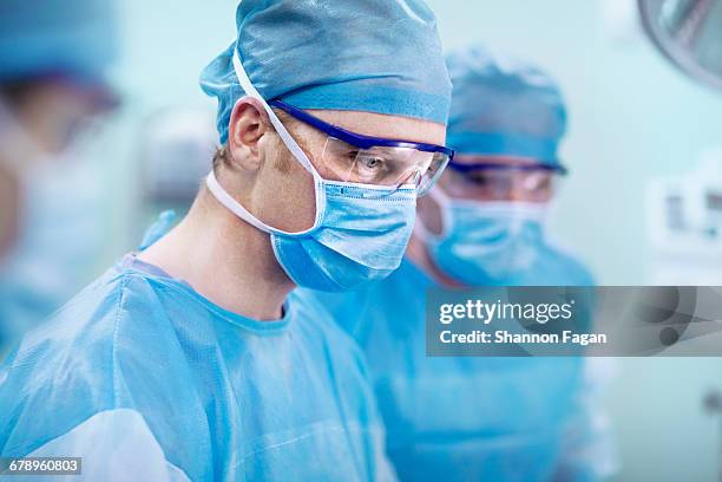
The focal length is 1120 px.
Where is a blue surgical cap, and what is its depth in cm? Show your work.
Location: (504, 108)
Edge pixels: (448, 71), (558, 142)
Size in pixels = sqrt((558 - 448)^2 + (142 - 71)^2) = 131 px
True size: about 15.7 cm
Distance = focal length * true size / size in pixels = 1120 * 15.7 / 131 = 134.2 cm
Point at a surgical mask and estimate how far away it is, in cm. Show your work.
Location: (336, 227)
Edge pixels: (235, 69), (393, 269)
Size in pixels = sqrt((393 - 235)^2 + (269 - 69)^2) = 255 px
True size: about 24.6 cm
Distance = focal length * true size / size in pixels = 1120 * 24.6 / 255 = 108.0 cm
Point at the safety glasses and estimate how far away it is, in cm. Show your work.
Location: (375, 157)
Edge pixels: (269, 103), (439, 174)
Size in pixels = sqrt((439 - 269)^2 + (174 - 103)^2) = 184 px
True size: about 17.7 cm
Distance = focal length * true size / size in pixels = 1120 * 17.7 / 184 = 107.7 cm
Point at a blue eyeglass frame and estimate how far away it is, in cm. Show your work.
Location: (358, 137)
Edge pixels: (270, 104), (452, 158)
Size in pixels = sqrt((452 - 270)^2 + (158 - 104)^2) = 190 px
True size: about 17.8 cm
Distance = focal length * true size / size in pixels = 1120 * 17.8 / 190 = 104.9 cm
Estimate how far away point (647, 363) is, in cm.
134.8
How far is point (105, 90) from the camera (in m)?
1.275
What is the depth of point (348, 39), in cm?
106.5
